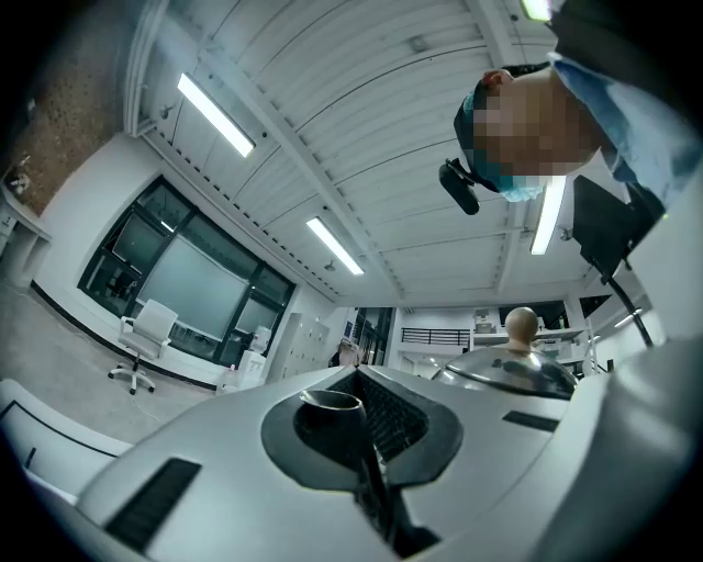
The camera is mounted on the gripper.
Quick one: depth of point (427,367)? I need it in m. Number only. 6.146
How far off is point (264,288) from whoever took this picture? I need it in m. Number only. 3.282
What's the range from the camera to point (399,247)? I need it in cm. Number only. 242.9
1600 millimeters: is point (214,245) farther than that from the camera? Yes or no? yes
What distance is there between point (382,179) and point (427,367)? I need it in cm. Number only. 705.2
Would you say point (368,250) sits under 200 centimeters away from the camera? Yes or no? no
